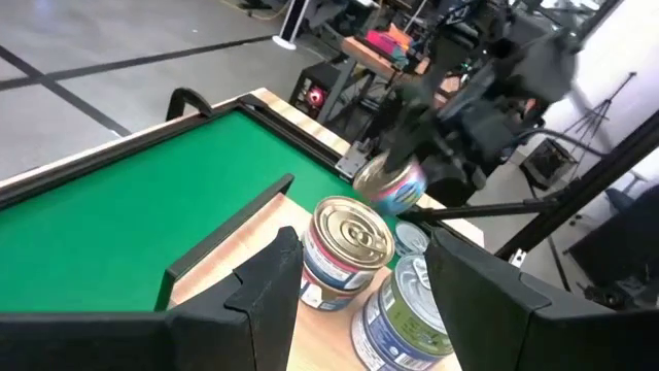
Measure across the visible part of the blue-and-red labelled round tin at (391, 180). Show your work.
Real size ≈ 8.2 cm
Opposite edges: (371, 160), (414, 203)
Size in pixels = sqrt((414 - 371)^2 + (203 - 160)^2) = 61 px
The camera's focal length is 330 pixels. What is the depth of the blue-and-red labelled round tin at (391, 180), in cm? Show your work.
Depth = focal length * real size / size in pixels = 330 * 8.2 / 61 = 44.4 cm
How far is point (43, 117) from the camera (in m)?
1.635
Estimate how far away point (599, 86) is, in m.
3.924
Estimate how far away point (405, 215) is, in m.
0.804
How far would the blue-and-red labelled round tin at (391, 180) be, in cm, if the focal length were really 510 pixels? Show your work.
Depth = focal length * real size / size in pixels = 510 * 8.2 / 61 = 68.6 cm
